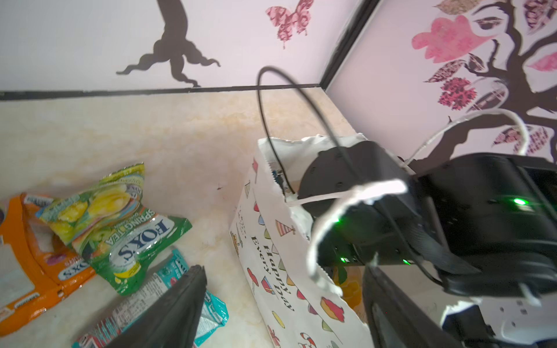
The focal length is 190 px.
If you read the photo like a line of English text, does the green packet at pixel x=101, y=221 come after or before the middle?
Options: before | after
before
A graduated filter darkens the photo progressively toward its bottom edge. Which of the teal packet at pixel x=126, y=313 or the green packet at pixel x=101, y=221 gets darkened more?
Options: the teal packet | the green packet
the teal packet
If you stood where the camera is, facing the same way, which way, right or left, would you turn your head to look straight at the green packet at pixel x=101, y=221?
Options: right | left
left
